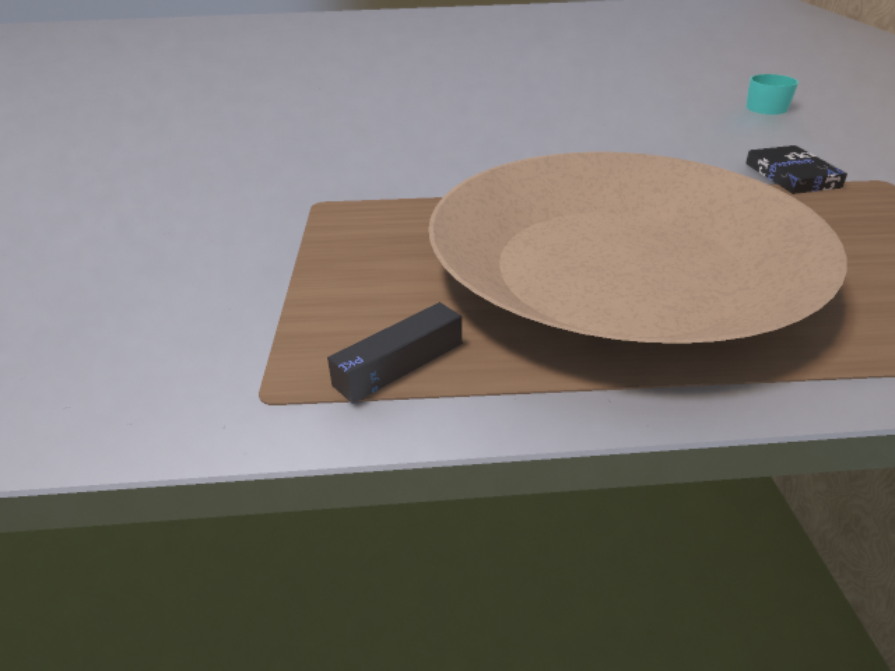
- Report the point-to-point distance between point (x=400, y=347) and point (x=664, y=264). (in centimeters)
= 20.6
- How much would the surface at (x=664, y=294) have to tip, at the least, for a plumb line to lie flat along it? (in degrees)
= 90
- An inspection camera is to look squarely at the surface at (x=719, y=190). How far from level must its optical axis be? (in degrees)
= 55
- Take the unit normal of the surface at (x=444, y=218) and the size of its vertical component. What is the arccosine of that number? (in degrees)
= 35
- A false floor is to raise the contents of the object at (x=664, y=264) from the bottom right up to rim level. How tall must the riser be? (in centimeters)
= 3.1
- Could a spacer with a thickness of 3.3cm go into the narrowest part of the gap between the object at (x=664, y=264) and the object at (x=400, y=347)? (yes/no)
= No.
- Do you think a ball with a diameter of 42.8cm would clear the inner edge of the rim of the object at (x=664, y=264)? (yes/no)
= No.
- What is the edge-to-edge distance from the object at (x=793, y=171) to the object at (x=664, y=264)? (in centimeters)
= 7.7
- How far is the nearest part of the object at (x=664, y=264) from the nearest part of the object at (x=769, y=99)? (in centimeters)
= 26.1
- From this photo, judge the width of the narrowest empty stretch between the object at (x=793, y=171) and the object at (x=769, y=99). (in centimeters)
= 13.1
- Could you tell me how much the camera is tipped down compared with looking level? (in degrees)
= 36
